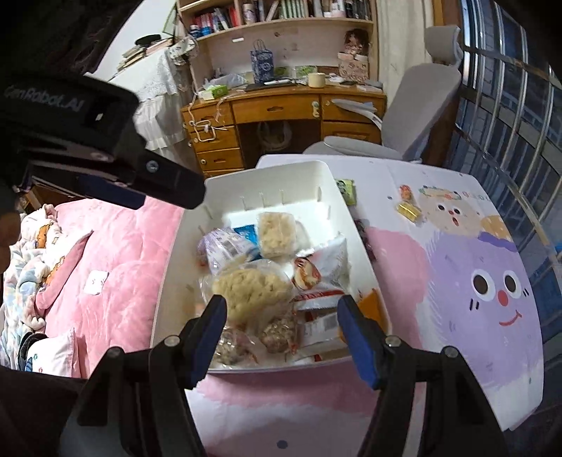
- Not the pixel distance, the real one: how far is the surface at (x=372, y=304) from the green packet at (x=346, y=186)?
- 11.4 in.
- Work out how far the green packet at (x=346, y=186) is from the camera's viewpoint.
- 16.6 in.
- The white bin at (x=274, y=175) and the brown nut bar at (x=277, y=330): distance?
- 10.5 in.
- What distance is the brown nut bar at (x=277, y=330) from the camera at?
- 9.1 in.
- Is the gap between the camera and the surface at (x=368, y=133) smaller than 90 in? (Y/N)
- Y.
- Which is the far one, the surface at (x=161, y=110) or the white bin at (x=274, y=175)?
- The surface at (x=161, y=110).
